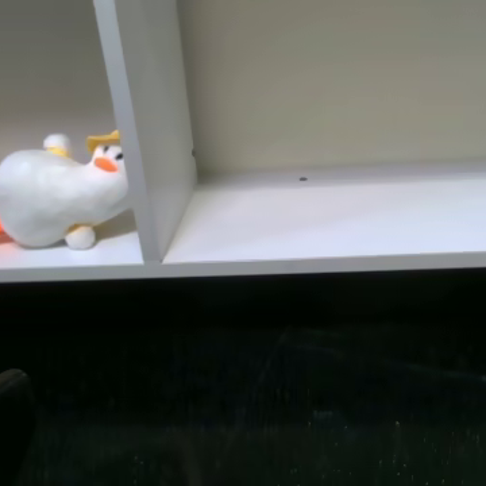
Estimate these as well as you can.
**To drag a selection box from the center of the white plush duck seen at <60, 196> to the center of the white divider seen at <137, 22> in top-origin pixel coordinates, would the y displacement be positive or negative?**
negative

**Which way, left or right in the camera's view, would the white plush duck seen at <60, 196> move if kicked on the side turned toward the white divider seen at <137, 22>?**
left

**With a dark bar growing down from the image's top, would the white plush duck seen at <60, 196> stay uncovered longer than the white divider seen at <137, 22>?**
yes

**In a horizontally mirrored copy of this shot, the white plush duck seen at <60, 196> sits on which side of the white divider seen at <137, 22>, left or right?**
right

